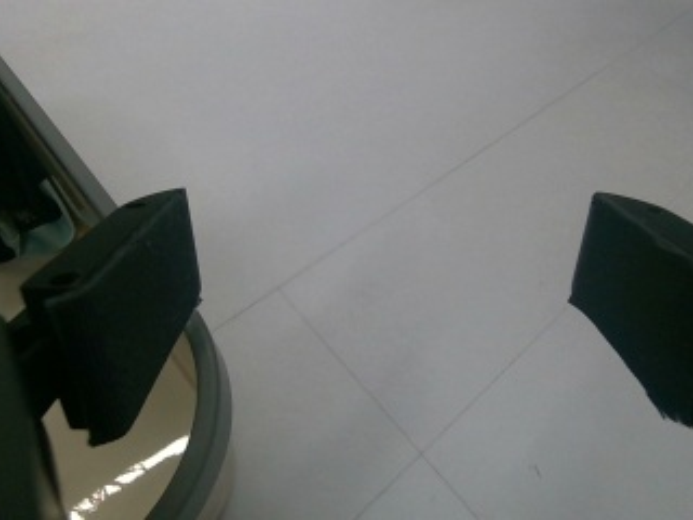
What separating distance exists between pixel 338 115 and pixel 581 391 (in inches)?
7.41

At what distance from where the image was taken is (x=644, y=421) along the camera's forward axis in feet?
0.62

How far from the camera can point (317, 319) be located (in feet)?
0.66

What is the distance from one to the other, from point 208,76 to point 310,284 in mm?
157

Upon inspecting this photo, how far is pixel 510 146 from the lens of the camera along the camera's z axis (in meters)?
0.27

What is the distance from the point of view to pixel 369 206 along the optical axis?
0.774 feet

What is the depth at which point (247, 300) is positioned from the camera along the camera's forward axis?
0.20m

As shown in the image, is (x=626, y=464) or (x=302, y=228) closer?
(x=626, y=464)

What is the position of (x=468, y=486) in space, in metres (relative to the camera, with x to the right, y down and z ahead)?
(0.045, 0.083, 0.171)

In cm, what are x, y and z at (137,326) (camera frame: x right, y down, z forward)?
(-3.5, 1.1, 8.0)

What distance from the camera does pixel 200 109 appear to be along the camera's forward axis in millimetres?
267

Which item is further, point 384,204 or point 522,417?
point 384,204

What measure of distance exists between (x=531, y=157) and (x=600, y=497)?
172mm

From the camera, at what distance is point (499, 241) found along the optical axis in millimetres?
229

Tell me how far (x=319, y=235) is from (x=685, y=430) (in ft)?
0.57

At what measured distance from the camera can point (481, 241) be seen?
0.23 m

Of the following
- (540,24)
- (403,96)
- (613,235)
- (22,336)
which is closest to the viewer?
(22,336)

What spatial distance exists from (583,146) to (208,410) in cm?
25.9

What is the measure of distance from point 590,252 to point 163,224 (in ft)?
0.28

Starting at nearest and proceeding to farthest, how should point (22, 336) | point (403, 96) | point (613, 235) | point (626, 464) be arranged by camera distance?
point (22, 336) → point (613, 235) → point (626, 464) → point (403, 96)

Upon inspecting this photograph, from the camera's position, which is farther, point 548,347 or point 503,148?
point 503,148

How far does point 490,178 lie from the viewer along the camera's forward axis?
0.824 ft

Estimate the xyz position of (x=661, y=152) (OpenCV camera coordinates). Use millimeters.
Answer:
(186, -63, 271)
